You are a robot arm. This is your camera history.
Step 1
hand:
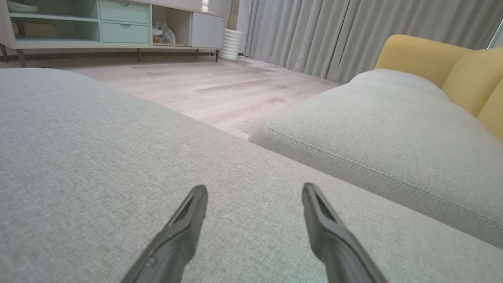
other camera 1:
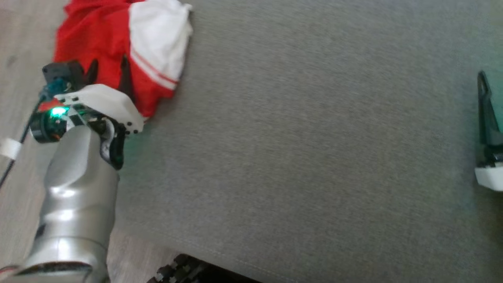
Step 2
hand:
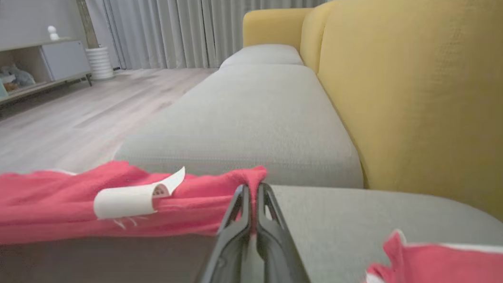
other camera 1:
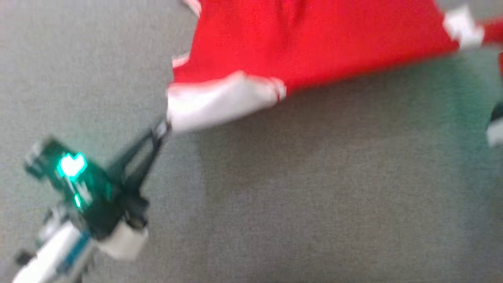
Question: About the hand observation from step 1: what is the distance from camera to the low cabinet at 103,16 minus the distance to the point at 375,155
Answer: 141 cm.

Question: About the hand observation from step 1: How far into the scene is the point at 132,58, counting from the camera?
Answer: 234 cm.

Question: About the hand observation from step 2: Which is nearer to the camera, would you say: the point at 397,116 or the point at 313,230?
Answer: The point at 313,230.

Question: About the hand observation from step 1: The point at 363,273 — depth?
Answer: 6 cm.

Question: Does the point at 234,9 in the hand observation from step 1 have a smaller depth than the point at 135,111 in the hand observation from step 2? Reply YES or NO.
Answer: NO.

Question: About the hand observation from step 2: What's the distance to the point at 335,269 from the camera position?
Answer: 20 cm.

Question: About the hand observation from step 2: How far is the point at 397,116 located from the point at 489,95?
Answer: 12 cm.

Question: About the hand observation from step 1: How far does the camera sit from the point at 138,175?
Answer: 16 cm.

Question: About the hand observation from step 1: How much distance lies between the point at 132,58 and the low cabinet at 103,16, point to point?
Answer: 57 cm.

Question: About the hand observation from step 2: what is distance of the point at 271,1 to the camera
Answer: 311 cm.

